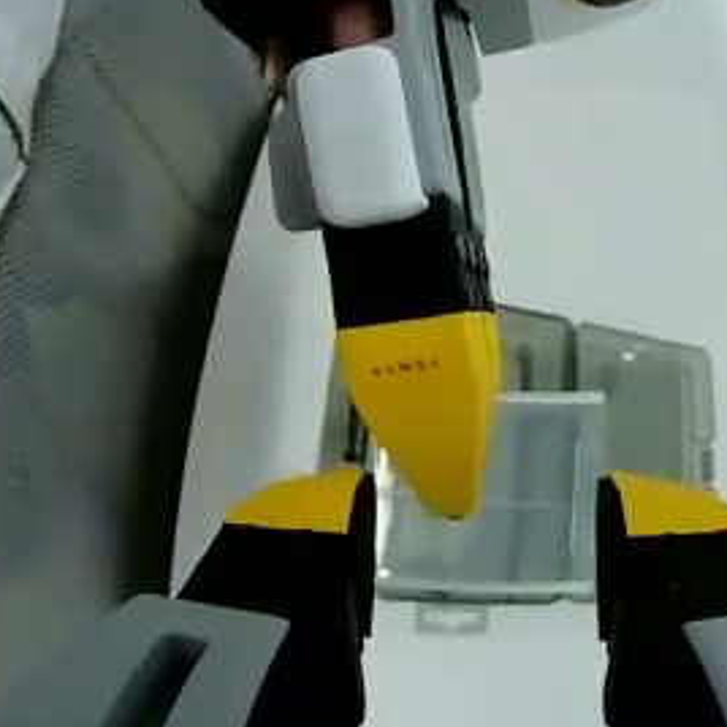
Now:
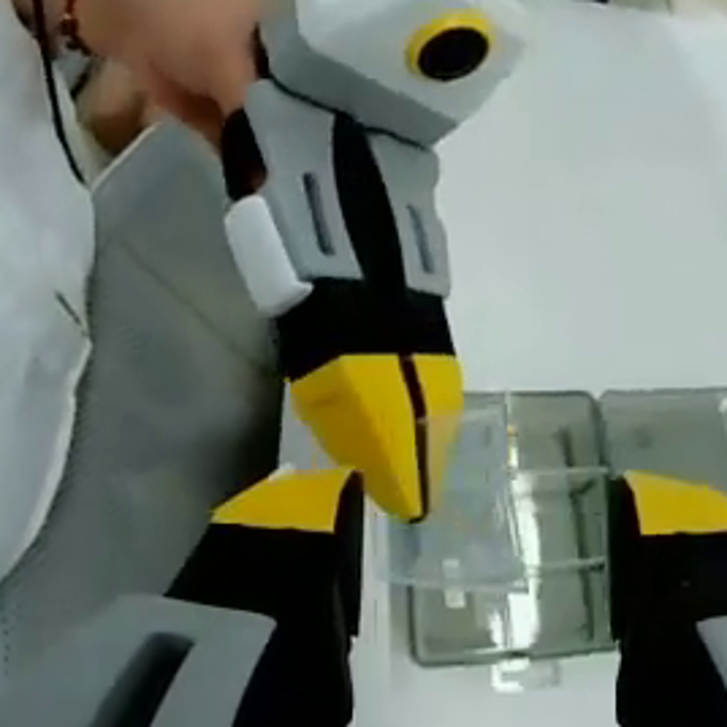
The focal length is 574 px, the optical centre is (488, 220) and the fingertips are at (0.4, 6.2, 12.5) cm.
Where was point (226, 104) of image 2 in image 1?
out of view
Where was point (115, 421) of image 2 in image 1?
[36, 259]
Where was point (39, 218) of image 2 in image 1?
out of view
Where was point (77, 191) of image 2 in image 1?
out of view
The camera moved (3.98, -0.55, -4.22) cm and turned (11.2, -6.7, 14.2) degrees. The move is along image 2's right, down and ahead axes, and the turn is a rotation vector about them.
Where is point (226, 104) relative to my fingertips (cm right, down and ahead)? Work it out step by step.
In image 1: out of view, so can't triangulate
Depth ≈ 17.7 cm
Right of the camera ≈ -8.8 cm
Down from the camera ≈ -3.9 cm
Offset = (right, down, depth) − fingertips = (-8.8, -3.9, 17.7) − (0.4, 6.2, 12.5) = (-9.2, -10.1, 5.2) cm
Between the fingers? no
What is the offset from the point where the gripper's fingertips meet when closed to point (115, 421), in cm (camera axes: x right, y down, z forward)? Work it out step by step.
In image 1: (36, 259)
Lens distortion: too large to triangulate
Depth ≈ 24.3 cm
Right of the camera ≈ -19.7 cm
Down from the camera ≈ 10.6 cm
Offset = (right, down, depth) − fingertips = (-19.7, 10.6, 24.3) − (0.4, 6.2, 12.5) = (-20.1, 4.4, 11.8) cm
Between the fingers? no
